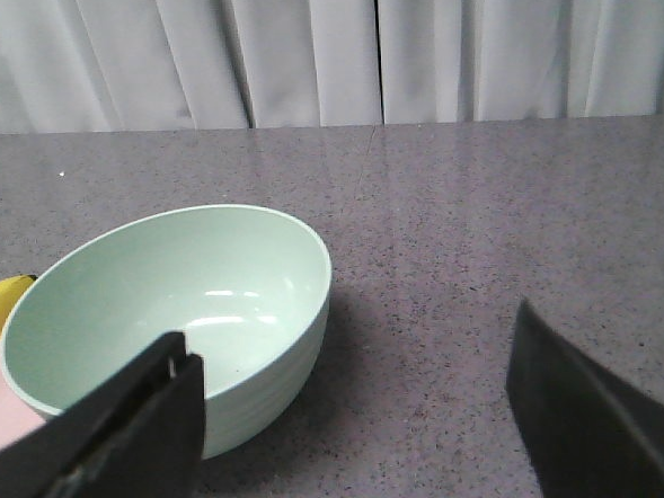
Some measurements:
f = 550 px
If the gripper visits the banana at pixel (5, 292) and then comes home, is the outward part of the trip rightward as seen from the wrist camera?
no
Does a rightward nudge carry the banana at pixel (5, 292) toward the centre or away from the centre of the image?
toward the centre
